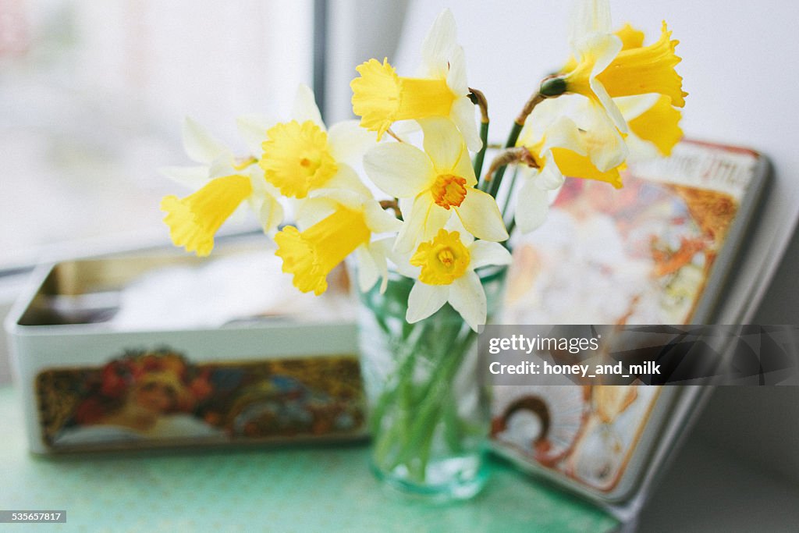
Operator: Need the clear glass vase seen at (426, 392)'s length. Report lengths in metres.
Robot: 0.122
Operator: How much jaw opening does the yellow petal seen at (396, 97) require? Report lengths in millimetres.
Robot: 33
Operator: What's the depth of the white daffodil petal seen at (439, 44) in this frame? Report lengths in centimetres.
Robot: 45.0
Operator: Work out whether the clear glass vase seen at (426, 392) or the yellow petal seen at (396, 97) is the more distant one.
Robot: clear glass vase
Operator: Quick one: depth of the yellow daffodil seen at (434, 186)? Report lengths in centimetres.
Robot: 44.9
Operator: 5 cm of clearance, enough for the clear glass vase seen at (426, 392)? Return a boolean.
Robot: False
